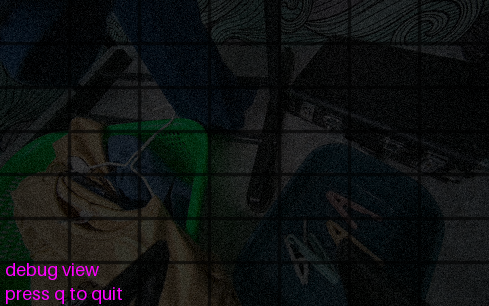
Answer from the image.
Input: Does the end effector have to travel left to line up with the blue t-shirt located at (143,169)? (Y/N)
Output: Y
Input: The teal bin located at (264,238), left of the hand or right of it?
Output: right
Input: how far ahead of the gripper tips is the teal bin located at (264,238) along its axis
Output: roughly 4.2 inches
